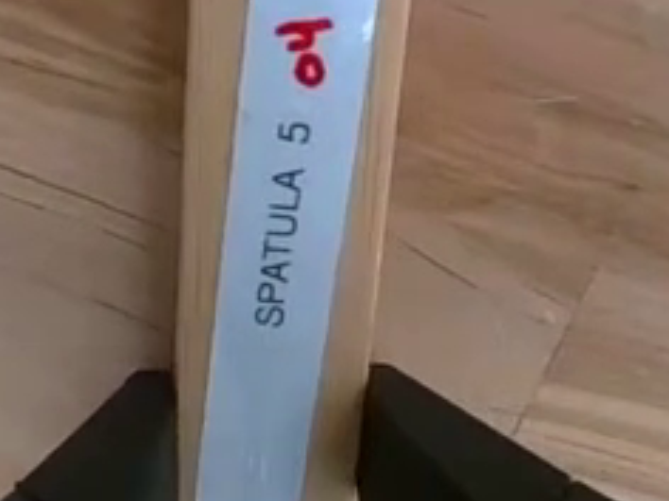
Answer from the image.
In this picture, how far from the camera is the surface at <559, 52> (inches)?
3.7

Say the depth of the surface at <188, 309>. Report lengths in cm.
8.4

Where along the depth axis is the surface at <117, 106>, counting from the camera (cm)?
9.2

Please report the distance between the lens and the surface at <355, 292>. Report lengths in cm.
8.7

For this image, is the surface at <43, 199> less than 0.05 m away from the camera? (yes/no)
No.

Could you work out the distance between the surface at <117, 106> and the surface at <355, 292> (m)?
0.030

